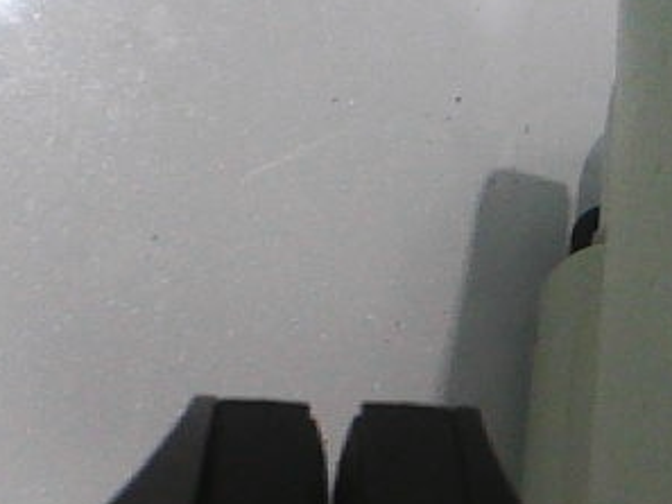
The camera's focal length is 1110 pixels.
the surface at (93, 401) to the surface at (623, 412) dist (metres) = 0.144
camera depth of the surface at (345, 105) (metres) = 0.349
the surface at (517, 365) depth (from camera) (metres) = 0.352
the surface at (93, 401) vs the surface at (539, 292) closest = surface at (93, 401)
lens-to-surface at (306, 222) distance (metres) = 0.336
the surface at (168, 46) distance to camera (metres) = 0.332
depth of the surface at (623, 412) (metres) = 0.231
